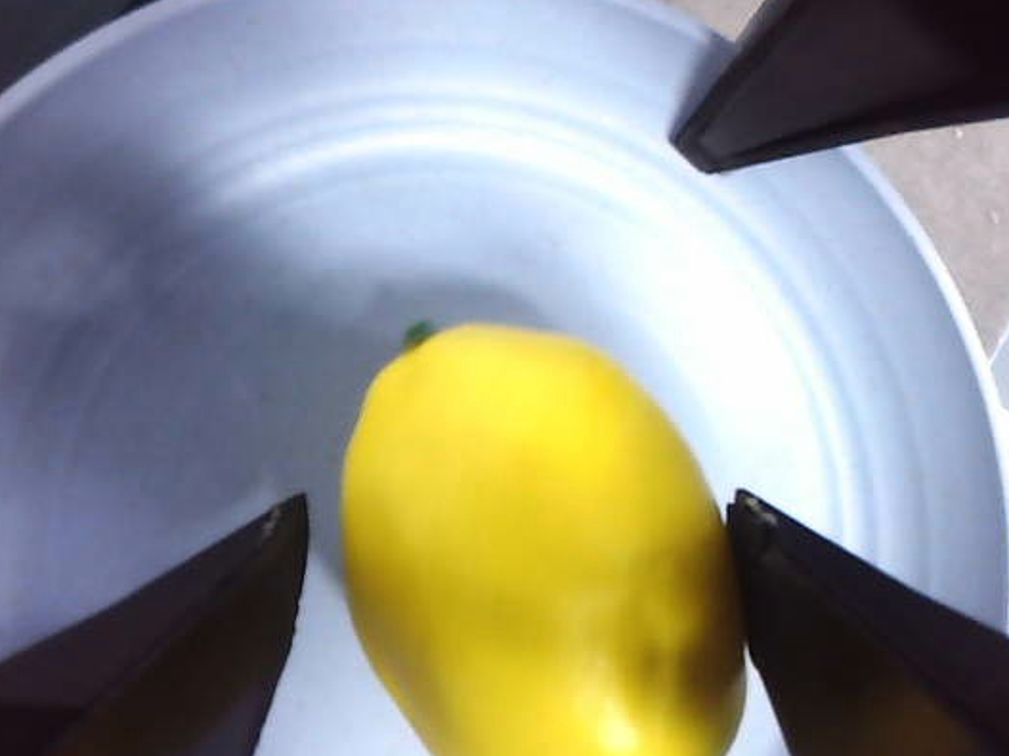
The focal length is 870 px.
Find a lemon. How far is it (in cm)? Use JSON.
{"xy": [547, 611], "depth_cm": 11.1}
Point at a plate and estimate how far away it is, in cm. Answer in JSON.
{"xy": [169, 254], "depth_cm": 18.0}
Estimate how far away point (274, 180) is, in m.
0.187
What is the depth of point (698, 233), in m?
0.202
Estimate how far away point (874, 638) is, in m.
0.091
